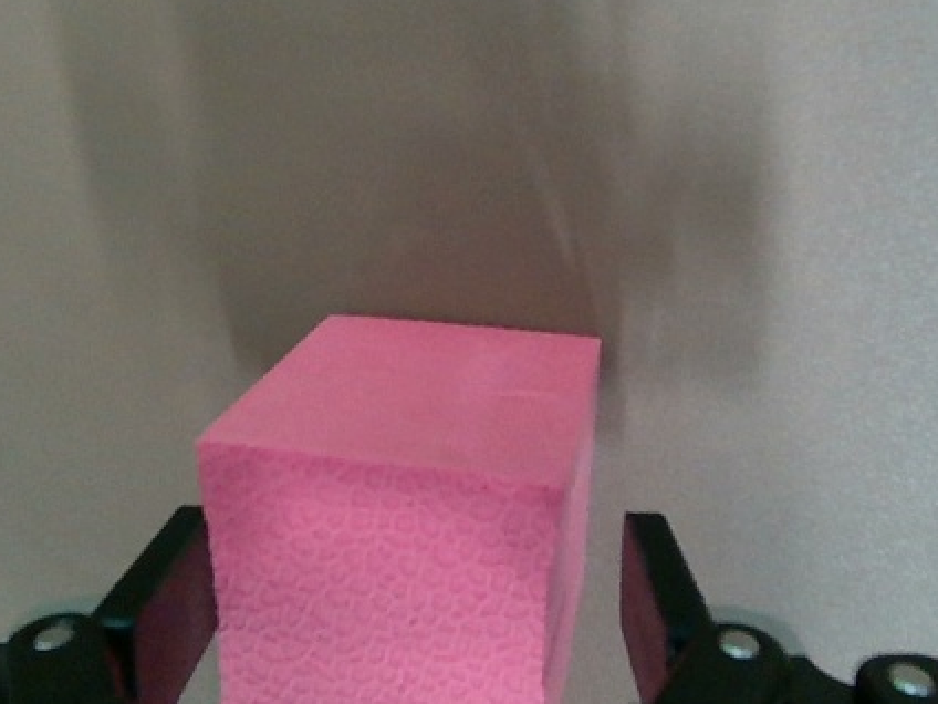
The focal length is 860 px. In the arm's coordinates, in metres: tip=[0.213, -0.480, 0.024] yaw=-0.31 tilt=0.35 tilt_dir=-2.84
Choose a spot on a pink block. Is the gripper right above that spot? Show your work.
Pink block: at (392, 547)
Spot straight below the gripper: (422, 570)
Error right in the picture ≈ 0.008 m, ignoring height (the point only appears left of the landing spot because of the viewpoint)
Error up in the picture ≈ 0.028 m
Picture right, in the arm's axes = (cos(yaw), sin(yaw)) = (cos(-0.31), sin(-0.31)) = (0.952, -0.305)
Picture up, in the arm's axes = (-sin(yaw), cos(yaw)) = (0.305, 0.952)
Move = error right × picture right + error up × picture up = 0.008 × (0.952, -0.305) + 0.028 × (0.305, 0.952) = (0.016, 0.024) m
Goal = tip + move = (0.213, -0.480) + (0.016, 0.024) = (0.229, -0.456) m
Length of the move = √(0.016² + 0.024²) = 0.029 m
Lined up (within 0.02 m)? 0.029 ≥ 0.02, so no
